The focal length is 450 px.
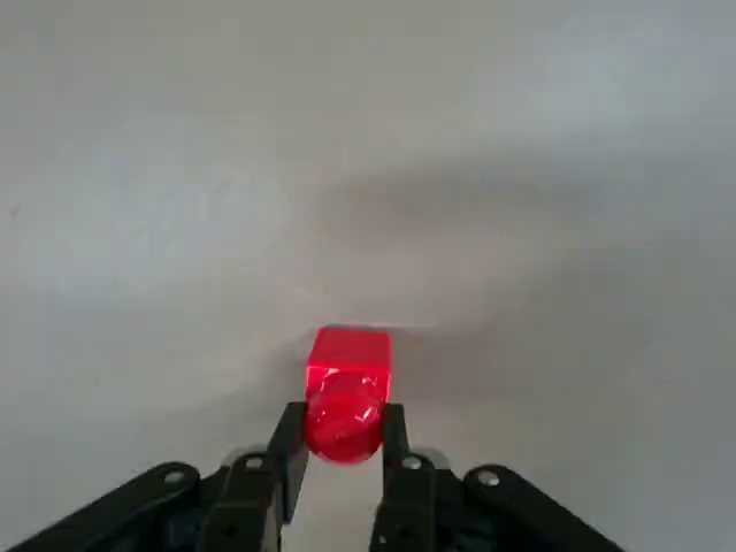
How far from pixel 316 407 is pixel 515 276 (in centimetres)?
10.2

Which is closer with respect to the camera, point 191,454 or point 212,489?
point 212,489

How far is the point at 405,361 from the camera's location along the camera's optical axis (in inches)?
7.84

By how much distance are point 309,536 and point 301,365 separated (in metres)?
0.084

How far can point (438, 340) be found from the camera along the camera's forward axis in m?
0.198

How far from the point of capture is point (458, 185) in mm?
186

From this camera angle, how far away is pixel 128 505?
0.092 m

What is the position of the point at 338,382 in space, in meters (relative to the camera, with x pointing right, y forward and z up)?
(-0.011, 0.158, -0.035)

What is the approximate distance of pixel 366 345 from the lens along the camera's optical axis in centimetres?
18.4

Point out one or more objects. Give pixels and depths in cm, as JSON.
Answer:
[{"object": "red block", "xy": [346, 362], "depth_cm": 16.7}]

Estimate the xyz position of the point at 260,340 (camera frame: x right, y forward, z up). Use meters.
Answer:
(-0.048, 0.197, -0.026)

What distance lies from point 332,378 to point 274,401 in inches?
2.12

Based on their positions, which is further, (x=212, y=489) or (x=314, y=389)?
(x=314, y=389)

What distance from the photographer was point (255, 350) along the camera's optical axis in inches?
7.76

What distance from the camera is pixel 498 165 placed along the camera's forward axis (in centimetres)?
18.5

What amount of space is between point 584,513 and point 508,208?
0.153 m

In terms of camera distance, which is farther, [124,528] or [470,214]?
[470,214]

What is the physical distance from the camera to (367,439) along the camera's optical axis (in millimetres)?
149
